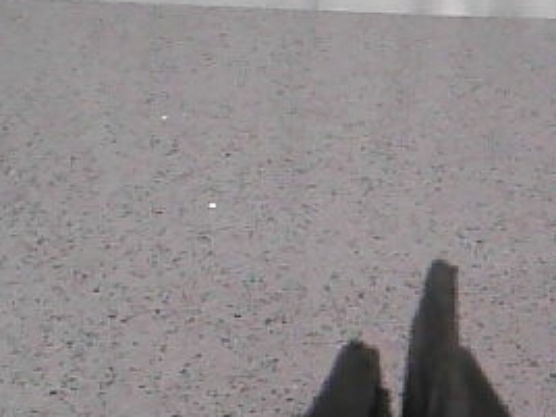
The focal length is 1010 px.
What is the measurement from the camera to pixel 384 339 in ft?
1.40

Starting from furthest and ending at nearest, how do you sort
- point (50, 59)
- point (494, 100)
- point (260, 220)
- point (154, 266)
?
point (50, 59), point (494, 100), point (260, 220), point (154, 266)

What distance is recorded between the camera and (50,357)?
42.7cm

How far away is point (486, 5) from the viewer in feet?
2.45

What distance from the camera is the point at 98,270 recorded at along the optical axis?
1.568 ft

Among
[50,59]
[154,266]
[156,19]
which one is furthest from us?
[156,19]

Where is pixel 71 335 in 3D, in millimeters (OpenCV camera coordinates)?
(-84, 52, 438)

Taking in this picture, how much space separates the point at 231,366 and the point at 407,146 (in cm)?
20.5

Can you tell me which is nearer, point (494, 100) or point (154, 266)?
point (154, 266)

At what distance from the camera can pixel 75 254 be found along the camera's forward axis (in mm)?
490

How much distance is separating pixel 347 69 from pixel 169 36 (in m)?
0.13

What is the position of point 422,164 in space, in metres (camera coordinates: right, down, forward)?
(0.079, -0.024, 0.553)

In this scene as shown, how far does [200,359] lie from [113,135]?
0.21 m

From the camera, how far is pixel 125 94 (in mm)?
634

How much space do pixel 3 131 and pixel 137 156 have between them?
0.268 feet

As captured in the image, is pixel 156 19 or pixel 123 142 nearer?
pixel 123 142

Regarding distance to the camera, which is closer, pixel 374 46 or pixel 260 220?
pixel 260 220

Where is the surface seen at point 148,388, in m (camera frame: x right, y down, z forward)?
(-0.049, 0.070, 0.407)

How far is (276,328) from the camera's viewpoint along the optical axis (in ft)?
1.43

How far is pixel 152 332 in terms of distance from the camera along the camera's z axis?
17.21 inches

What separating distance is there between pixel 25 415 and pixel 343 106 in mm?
291

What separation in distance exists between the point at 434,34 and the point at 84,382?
404 mm

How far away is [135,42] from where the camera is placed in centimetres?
70.3
